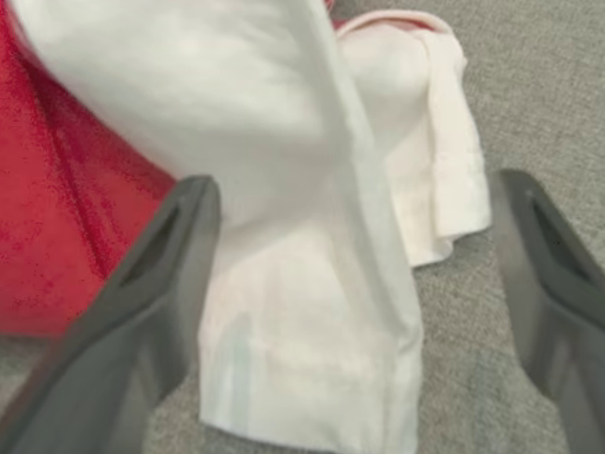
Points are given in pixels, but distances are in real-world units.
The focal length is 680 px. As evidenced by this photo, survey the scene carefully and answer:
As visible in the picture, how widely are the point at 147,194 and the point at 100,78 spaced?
3.4 cm

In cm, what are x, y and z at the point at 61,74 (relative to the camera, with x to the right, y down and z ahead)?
(-3.8, -2.4, 10.7)

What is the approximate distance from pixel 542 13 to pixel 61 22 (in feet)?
0.54

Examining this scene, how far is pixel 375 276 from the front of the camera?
12.2cm

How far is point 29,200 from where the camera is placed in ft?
0.41

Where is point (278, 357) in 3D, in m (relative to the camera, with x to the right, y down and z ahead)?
(-0.004, 0.024, 0.133)

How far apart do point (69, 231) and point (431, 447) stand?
0.08 meters

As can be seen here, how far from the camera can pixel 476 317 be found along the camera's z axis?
0.491 feet

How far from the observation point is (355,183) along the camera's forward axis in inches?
4.49

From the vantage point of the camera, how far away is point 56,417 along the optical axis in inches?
2.76

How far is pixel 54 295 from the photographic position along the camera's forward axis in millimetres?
134

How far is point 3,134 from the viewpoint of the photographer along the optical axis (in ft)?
0.39

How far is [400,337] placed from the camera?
0.404 feet

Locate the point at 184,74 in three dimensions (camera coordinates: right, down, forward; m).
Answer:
(-0.018, -0.024, 0.107)

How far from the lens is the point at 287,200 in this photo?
124mm
